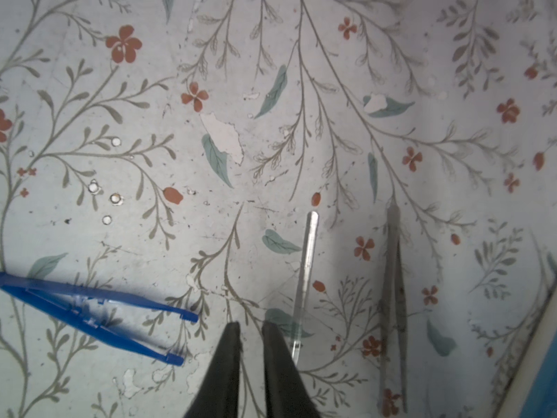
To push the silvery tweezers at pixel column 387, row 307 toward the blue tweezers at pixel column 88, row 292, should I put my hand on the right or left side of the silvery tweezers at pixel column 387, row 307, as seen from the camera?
Right.
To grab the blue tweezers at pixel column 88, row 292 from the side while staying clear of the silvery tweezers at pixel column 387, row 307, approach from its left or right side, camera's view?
Left.
